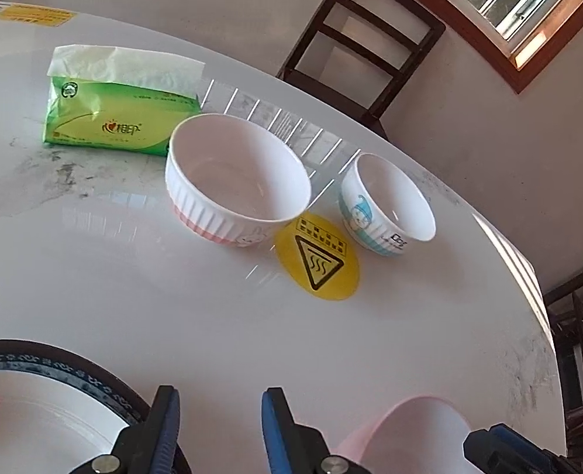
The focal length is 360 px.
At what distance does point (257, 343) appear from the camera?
0.830 feet

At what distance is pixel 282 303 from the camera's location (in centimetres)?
28.7

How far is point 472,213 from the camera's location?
26.41 inches

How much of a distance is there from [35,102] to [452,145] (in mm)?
1307

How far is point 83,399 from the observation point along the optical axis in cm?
13.5

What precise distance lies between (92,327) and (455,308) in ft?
1.380

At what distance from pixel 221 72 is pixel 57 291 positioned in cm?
38.4

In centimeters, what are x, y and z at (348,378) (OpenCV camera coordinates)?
(5.1, 11.4, 28.0)

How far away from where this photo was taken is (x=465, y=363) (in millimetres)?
389

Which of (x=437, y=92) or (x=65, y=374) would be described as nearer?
(x=65, y=374)

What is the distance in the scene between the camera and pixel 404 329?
0.352m

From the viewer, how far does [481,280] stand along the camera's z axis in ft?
1.747

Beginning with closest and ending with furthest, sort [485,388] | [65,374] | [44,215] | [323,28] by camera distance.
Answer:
1. [65,374]
2. [44,215]
3. [485,388]
4. [323,28]

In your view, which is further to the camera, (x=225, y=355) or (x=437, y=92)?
(x=437, y=92)

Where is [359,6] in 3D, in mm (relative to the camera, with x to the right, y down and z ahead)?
(226, -663, 867)

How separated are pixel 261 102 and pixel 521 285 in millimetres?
632

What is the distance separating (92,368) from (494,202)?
65.20 inches

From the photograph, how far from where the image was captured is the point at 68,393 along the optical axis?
0.437 ft

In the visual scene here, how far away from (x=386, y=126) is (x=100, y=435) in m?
1.243

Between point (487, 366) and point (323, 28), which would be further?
point (323, 28)

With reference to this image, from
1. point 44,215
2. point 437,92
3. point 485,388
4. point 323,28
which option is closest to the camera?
point 44,215

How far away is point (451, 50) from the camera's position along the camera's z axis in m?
0.960

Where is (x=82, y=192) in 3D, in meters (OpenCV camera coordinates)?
(-0.161, -0.041, 0.247)
